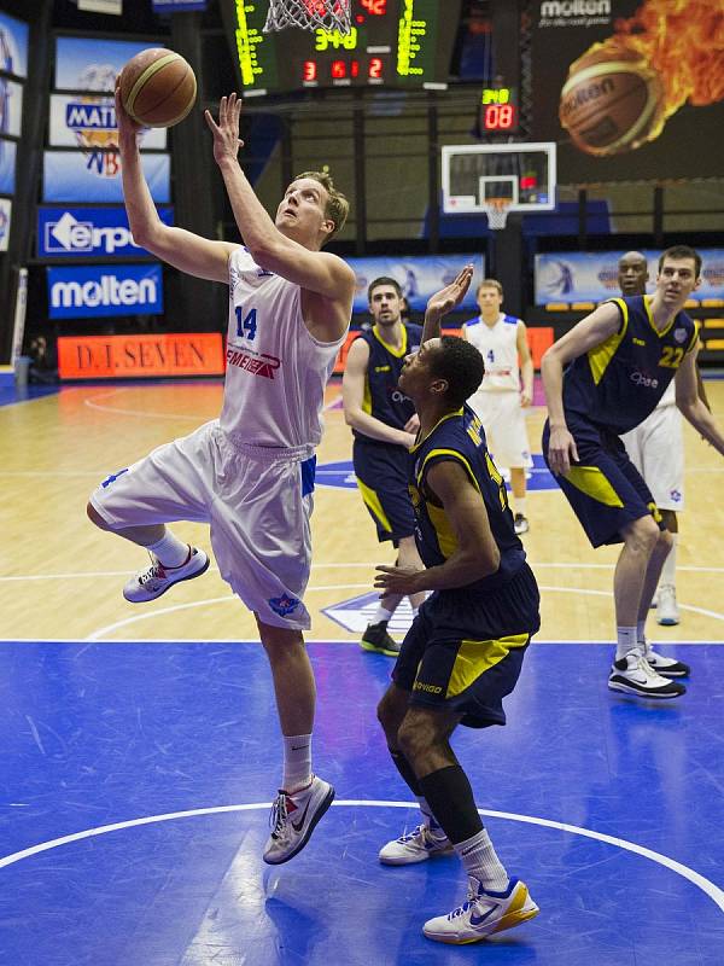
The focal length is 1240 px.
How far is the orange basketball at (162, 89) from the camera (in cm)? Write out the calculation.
Opposite edges: (157, 48), (157, 128)
Physical size ≈ 26.2 cm
Size in the image = 128 − 48 = 80 px
Distance = focal length × physical size ÷ size in the image = 1240 × 26.2 ÷ 80 = 406.1 cm
